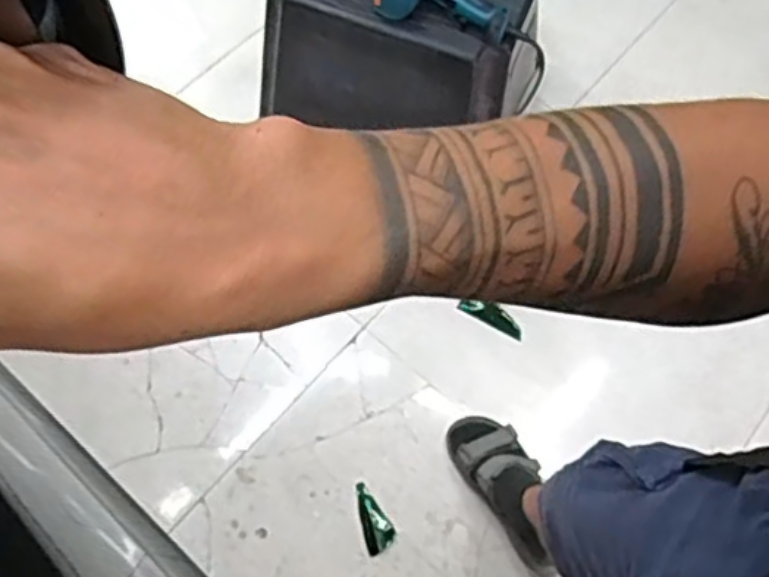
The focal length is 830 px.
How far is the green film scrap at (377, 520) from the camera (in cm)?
125.9
